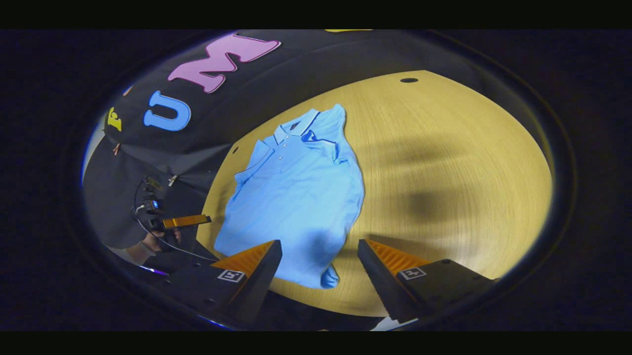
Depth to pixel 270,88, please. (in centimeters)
It's about 51.0 centimeters away.
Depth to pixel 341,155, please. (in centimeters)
It's about 26.8 centimeters away.
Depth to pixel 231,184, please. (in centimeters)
It's about 55.1 centimeters away.
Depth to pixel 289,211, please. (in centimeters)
It's about 28.0 centimeters away.
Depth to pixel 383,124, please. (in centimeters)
It's about 26.0 centimeters away.
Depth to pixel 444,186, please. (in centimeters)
It's about 15.0 centimeters away.
